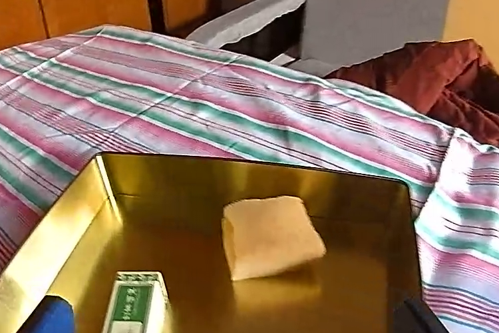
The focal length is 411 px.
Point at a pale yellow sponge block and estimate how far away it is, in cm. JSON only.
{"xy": [273, 227], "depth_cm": 29.8}
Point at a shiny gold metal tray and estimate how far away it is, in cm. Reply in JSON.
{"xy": [22, 276], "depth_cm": 27.1}
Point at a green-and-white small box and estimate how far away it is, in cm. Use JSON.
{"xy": [137, 331], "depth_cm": 23.5}
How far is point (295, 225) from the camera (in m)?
0.299
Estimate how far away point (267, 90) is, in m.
0.523
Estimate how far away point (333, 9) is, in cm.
96.6
